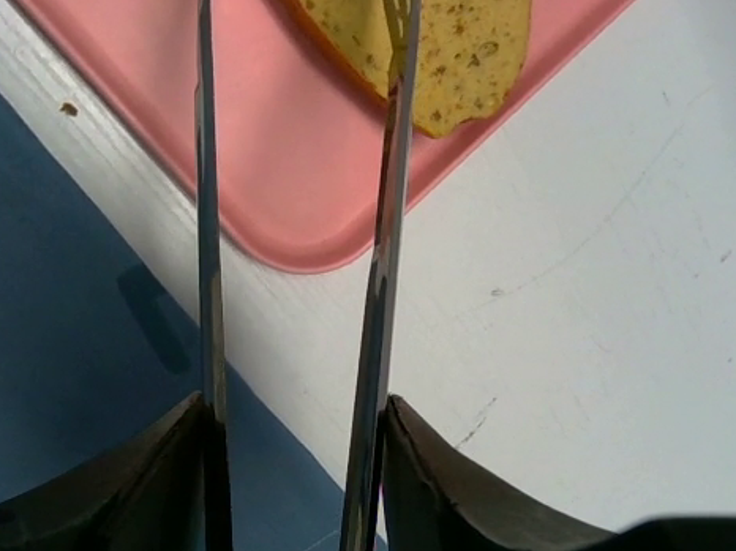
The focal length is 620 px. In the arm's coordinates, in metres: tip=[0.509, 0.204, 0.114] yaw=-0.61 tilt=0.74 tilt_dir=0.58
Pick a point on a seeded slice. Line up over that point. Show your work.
Seeded slice: at (463, 29)
Where the gripper would land: (226, 331)
Offset right in the picture ≈ 0.078 m
Offset up in the picture ≈ 0.107 m
Picture right, in the arm's axes = (cos(yaw), sin(yaw)) = (cos(-0.61), sin(-0.61)) = (0.820, -0.573)
Picture up, in the arm's axes = (-sin(yaw), cos(yaw)) = (0.573, 0.820)
Move = offset right × picture right + offset up × picture up = 0.078 × (0.820, -0.573) + 0.107 × (0.573, 0.820) = (0.125, 0.043) m
Goal = tip + move = (0.509, 0.204) + (0.125, 0.043) = (0.634, 0.247) m
Length of the move = √(0.125² + 0.043²) = 0.132 m
Lined up to begin with (within 0.02 m)? 0.132 ≥ 0.02, so no
